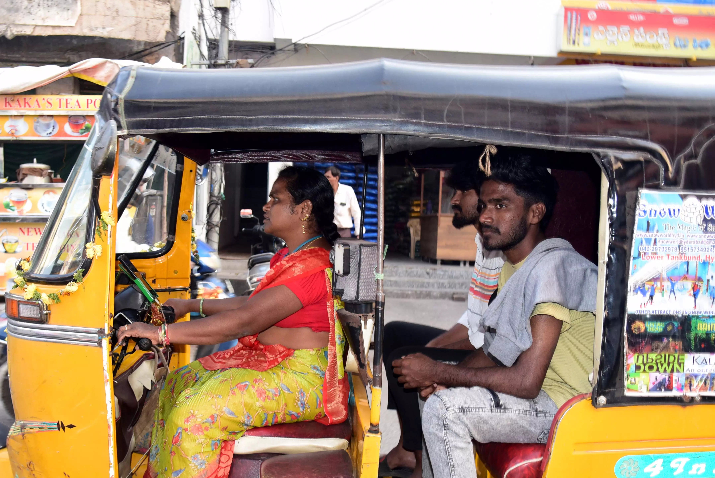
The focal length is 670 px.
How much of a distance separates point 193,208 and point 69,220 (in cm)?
165

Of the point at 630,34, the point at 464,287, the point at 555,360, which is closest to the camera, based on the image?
the point at 555,360

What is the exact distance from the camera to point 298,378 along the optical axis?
277cm

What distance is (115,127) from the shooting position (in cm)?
222

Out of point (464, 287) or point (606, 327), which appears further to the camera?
point (464, 287)

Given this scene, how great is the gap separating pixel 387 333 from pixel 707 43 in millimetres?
12052

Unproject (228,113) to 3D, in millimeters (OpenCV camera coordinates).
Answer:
(-427, -413, 2203)

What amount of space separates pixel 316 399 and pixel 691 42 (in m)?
12.8

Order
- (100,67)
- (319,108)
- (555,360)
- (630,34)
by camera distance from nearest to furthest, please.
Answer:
(319,108) < (555,360) < (100,67) < (630,34)

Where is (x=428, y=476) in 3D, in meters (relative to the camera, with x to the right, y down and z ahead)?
(0.33, 1.10, 3.12)

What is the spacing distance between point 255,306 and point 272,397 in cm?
38

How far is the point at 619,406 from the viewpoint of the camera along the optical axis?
2297 mm

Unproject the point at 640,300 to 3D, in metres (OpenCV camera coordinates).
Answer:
(0.93, 0.21, 2.28)

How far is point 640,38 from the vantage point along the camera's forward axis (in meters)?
12.9

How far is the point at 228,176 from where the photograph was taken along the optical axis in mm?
16536

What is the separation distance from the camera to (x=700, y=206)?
2299 mm

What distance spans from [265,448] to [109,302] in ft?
2.79

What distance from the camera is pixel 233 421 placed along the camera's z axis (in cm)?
256

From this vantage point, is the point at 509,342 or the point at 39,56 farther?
the point at 39,56

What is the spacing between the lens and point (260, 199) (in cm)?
1775

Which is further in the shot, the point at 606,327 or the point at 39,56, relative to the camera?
the point at 39,56

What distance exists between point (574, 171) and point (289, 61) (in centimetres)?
1047

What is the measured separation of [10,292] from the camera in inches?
98.1
